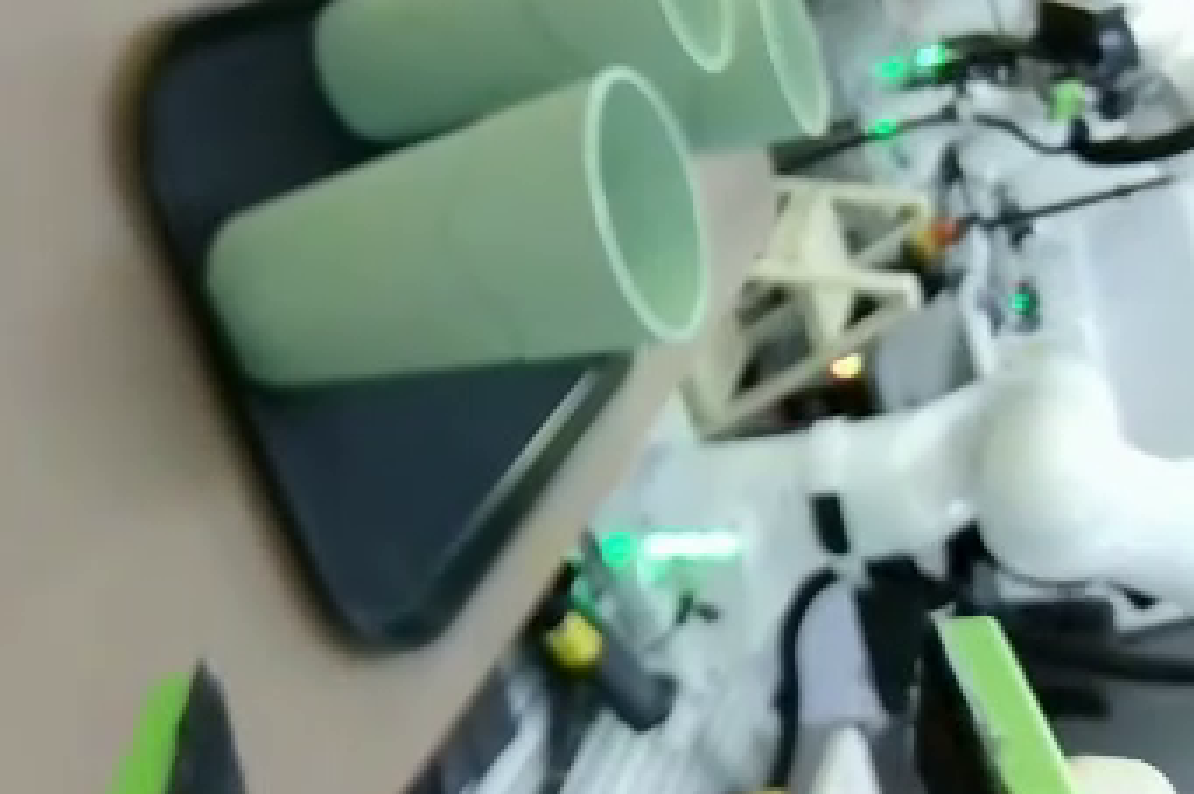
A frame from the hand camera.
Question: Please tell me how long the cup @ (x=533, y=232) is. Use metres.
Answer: 0.173 metres

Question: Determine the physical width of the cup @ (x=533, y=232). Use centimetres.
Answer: 7.2 centimetres

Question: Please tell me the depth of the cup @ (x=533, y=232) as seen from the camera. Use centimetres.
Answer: 37.3 centimetres

